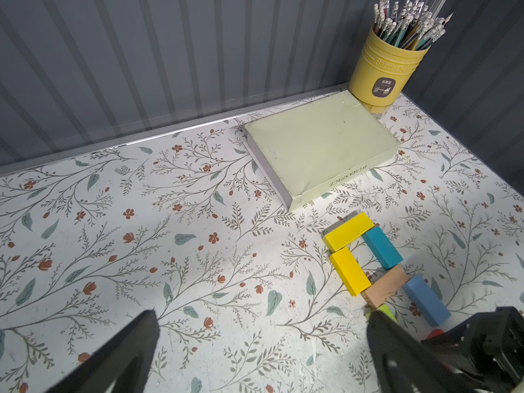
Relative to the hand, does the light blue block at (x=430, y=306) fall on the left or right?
Hmm, right.
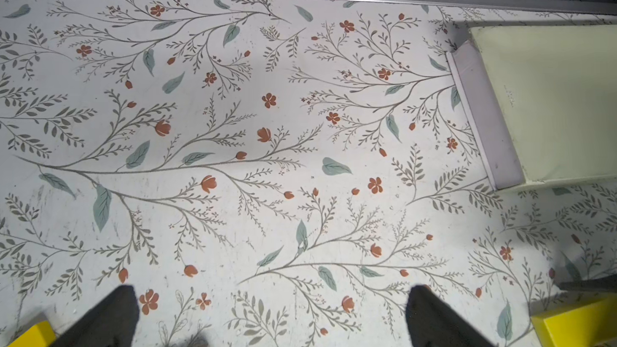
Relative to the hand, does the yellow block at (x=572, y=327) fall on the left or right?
Hmm, right.
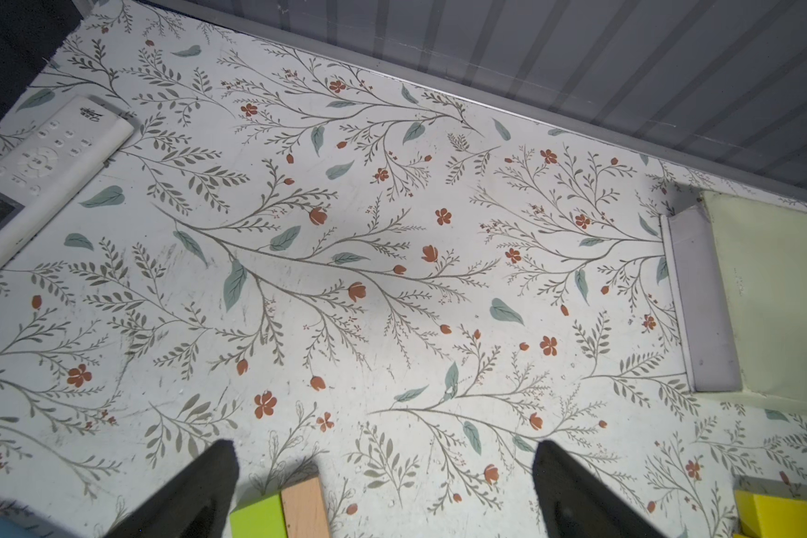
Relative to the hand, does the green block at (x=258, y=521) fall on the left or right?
Hmm, left.
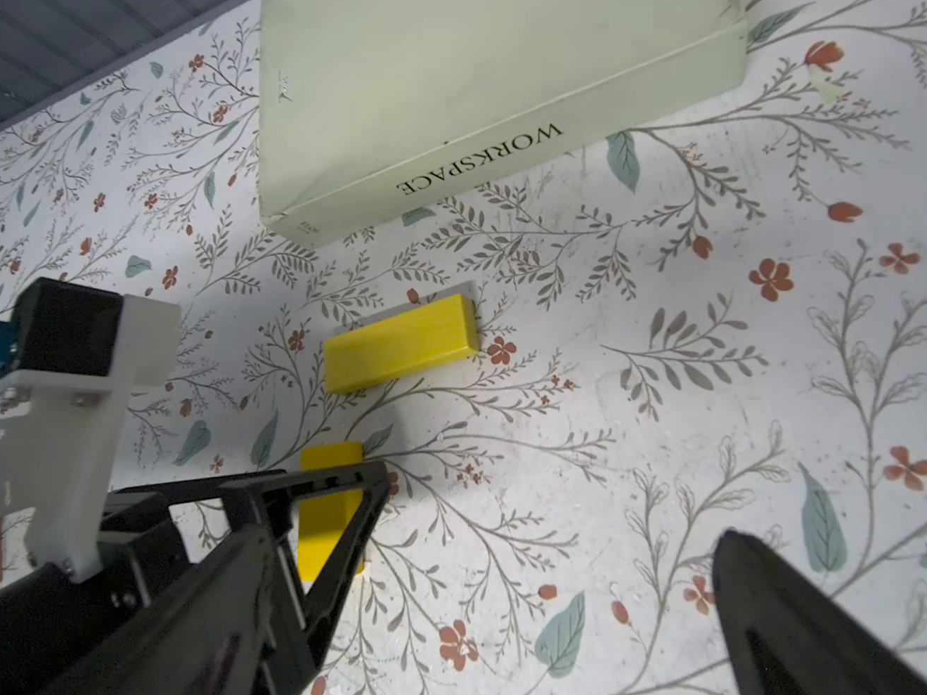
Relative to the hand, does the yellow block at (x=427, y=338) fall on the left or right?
Hmm, left.
